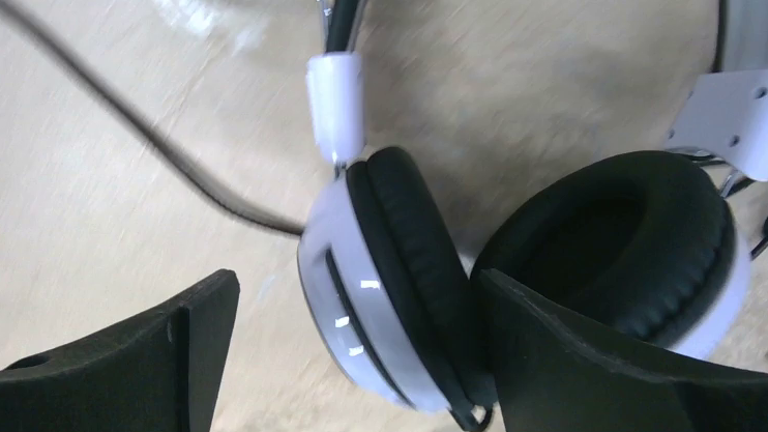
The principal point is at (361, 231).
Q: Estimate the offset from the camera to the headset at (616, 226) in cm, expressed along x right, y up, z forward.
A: [8.4, 0.2, 14.8]
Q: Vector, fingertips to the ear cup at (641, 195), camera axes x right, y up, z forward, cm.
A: [9.0, 2.6, -0.9]
